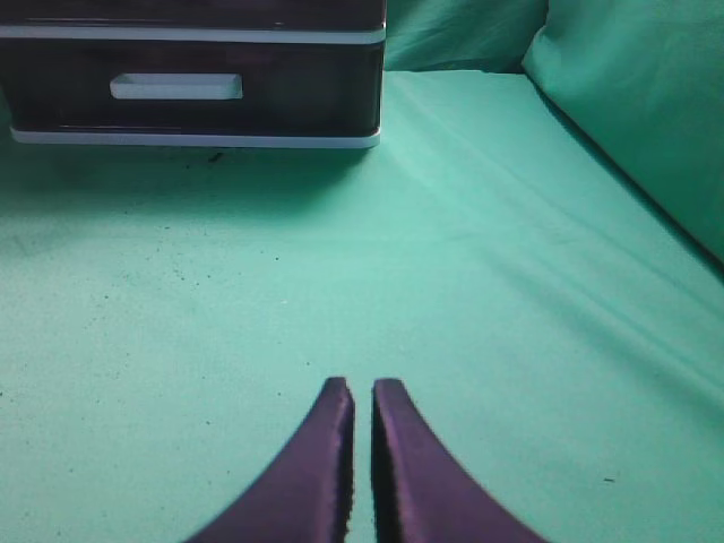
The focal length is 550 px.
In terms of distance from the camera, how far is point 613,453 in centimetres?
25.9

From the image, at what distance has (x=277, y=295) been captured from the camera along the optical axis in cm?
34.2

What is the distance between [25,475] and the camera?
24.7 cm

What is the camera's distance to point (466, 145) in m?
0.501

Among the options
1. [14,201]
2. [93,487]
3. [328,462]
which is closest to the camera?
[328,462]

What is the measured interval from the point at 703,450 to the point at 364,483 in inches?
6.23

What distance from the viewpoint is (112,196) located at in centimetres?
43.0

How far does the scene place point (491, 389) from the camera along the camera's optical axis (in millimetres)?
287

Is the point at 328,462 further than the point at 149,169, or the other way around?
the point at 149,169

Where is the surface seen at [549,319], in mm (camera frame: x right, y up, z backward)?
(108, -40, -327)

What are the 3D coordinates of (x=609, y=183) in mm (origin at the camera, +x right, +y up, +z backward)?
(196, 54, -447)

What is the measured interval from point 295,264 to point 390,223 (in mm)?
80

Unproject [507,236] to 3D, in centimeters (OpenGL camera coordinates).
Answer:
(10.1, 1.0, -39.1)

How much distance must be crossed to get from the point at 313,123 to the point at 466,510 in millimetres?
443

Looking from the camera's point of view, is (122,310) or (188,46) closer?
(122,310)

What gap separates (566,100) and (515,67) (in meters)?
0.153

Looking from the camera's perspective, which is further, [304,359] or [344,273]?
[344,273]

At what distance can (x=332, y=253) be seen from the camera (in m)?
0.374

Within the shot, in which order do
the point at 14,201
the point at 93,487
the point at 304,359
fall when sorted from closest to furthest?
the point at 93,487 < the point at 304,359 < the point at 14,201

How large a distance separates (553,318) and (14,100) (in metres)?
0.466

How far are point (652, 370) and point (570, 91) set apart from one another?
12.50 inches

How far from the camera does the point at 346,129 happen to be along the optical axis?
48.8cm

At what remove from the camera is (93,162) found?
47.2cm
